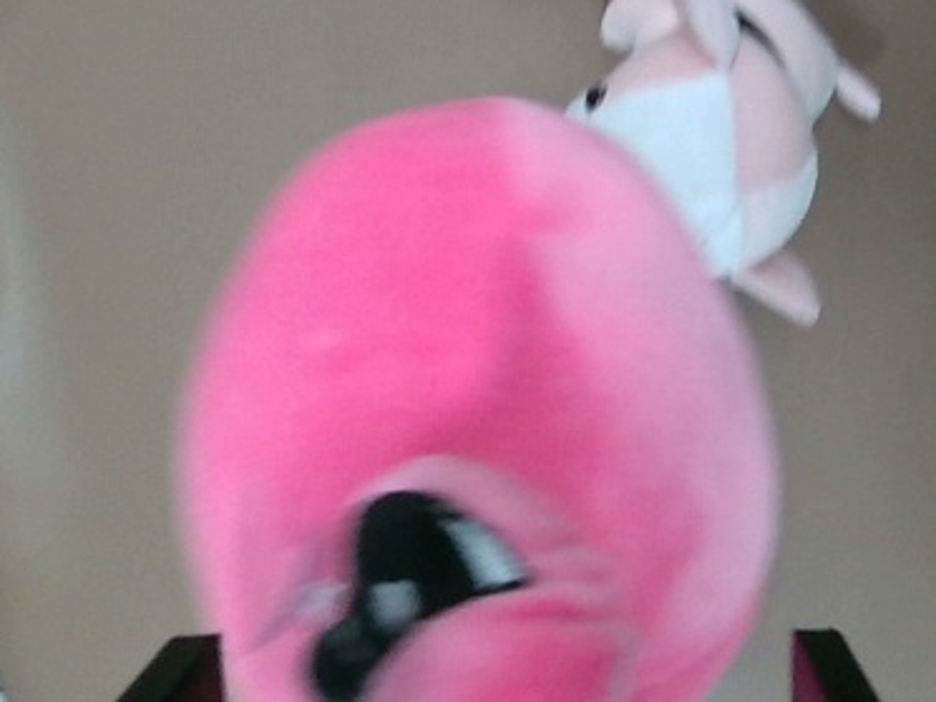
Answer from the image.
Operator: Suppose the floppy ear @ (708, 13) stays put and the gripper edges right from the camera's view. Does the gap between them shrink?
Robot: yes
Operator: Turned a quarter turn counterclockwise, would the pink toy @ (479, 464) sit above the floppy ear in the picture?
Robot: no
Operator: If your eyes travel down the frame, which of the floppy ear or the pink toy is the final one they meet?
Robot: the pink toy
